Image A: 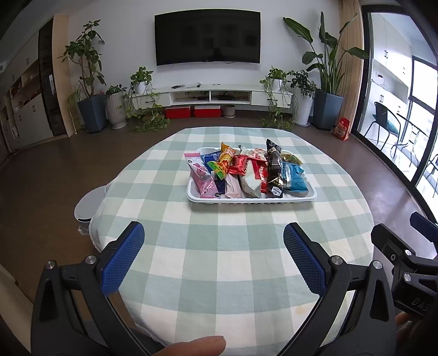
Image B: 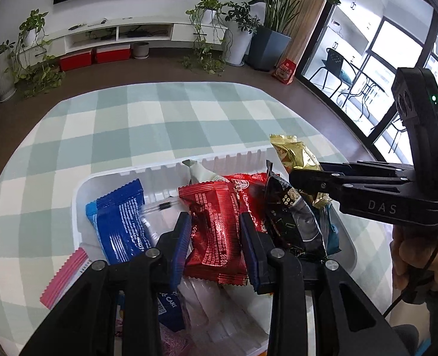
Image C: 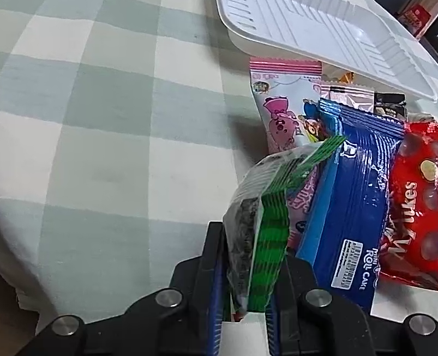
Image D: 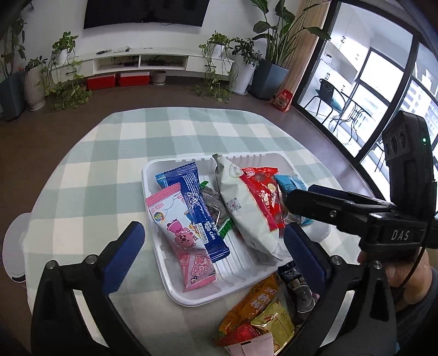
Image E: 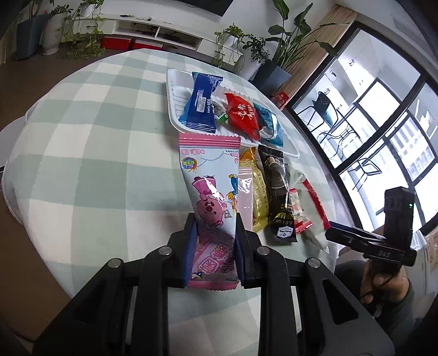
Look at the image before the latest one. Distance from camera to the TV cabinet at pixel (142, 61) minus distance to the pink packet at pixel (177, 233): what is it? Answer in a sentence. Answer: The additional distance from the camera to the TV cabinet at pixel (142, 61), beyond the pink packet at pixel (177, 233), is 127 cm.
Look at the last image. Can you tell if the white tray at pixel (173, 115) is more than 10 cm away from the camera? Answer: yes
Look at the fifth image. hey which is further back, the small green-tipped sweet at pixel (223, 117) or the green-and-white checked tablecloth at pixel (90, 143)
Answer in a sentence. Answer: Between the small green-tipped sweet at pixel (223, 117) and the green-and-white checked tablecloth at pixel (90, 143), the object deeper in the scene is the small green-tipped sweet.
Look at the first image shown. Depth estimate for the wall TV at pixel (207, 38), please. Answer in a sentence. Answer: Seen from the camera, the wall TV at pixel (207, 38) lies at a depth of 161 cm.
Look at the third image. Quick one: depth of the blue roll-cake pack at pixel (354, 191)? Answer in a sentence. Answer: The blue roll-cake pack at pixel (354, 191) sits 17 cm from the camera.
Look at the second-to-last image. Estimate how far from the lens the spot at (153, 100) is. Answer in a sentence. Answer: The distance between the lens and the spot at (153, 100) is 140 cm.
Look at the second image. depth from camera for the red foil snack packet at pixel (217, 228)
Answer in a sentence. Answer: The estimated depth of the red foil snack packet at pixel (217, 228) from the camera is 11 cm.
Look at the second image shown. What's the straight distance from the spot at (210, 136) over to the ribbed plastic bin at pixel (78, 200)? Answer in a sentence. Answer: The distance from the spot at (210, 136) to the ribbed plastic bin at pixel (78, 200) is 19 cm.
